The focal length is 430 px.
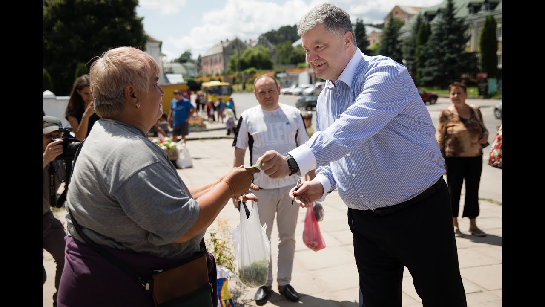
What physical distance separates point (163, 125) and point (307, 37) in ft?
55.0

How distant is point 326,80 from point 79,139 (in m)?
2.88

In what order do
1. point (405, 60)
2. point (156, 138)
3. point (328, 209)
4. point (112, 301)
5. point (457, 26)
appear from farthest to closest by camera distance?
point (405, 60), point (457, 26), point (156, 138), point (328, 209), point (112, 301)

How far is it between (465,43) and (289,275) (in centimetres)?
4810

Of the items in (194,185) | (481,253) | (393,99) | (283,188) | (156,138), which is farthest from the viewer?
(156,138)

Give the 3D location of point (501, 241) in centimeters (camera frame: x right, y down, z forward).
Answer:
(305, 117, 567)

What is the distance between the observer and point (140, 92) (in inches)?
74.7

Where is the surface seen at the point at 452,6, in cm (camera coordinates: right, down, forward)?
(1865, -1525, 4419)

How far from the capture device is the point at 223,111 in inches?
1171

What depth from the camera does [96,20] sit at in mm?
31391

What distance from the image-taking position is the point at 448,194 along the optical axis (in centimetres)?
253

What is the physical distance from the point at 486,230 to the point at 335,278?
2.78m

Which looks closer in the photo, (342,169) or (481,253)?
(342,169)

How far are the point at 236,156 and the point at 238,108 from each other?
120ft

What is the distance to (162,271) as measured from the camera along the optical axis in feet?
6.12

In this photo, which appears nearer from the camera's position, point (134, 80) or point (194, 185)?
point (134, 80)

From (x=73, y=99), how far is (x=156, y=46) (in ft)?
185

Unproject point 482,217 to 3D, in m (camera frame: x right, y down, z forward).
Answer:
(3.28, 0.99, 6.65)

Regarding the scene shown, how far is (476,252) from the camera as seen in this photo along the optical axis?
5.20m

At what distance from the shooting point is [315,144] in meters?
2.28

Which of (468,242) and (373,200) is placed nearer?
(373,200)

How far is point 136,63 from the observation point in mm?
1875

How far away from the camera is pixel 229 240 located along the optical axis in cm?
459
